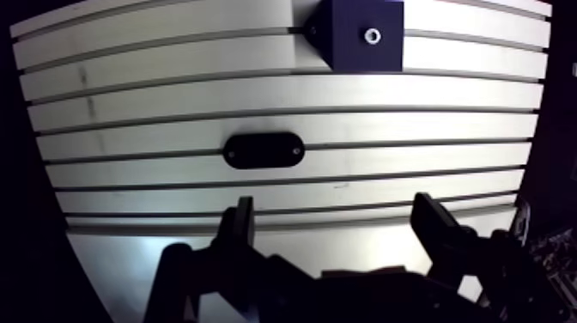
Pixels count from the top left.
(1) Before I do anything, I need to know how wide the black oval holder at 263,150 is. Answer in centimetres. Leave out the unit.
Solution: 4.5
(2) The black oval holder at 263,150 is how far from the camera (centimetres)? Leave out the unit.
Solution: 41.6
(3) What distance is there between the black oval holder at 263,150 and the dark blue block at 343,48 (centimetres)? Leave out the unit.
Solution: 16.9
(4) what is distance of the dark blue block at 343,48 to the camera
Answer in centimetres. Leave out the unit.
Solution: 30.2
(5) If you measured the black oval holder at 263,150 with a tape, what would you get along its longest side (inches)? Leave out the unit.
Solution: 4.2
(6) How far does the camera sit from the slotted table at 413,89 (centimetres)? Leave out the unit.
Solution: 39.0
